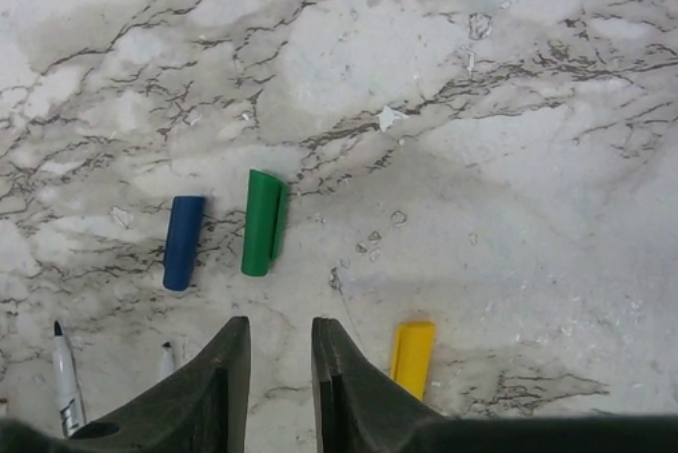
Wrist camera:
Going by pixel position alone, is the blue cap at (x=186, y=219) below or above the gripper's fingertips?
Above.

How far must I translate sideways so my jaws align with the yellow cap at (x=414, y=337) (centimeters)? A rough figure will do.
5cm to the right.

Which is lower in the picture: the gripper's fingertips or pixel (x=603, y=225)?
The gripper's fingertips.

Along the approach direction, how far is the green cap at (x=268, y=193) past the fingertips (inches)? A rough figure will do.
3in.

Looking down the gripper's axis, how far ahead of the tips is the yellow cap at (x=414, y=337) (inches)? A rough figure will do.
1in.

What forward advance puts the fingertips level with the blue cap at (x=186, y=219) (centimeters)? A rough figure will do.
7cm.

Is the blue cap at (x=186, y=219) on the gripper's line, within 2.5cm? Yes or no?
No.

